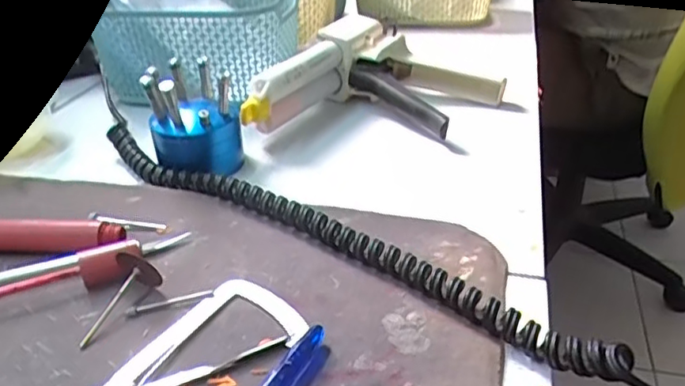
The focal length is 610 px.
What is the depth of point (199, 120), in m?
0.38
